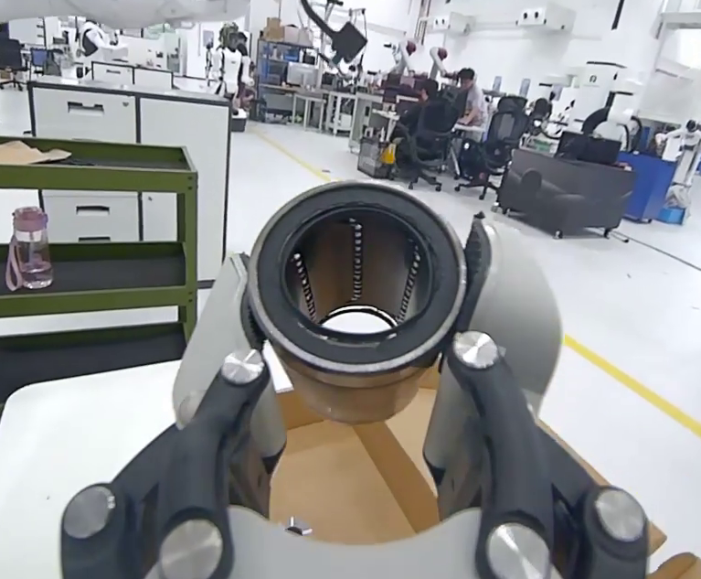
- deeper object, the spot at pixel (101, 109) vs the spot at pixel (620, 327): The spot at pixel (620, 327).
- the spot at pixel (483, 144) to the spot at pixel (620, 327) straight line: 2.81 meters.
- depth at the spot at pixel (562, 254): 2.96 meters.
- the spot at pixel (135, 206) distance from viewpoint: 1.90 meters.
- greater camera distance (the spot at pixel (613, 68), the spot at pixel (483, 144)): The spot at pixel (483, 144).
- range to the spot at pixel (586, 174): 3.07 meters.
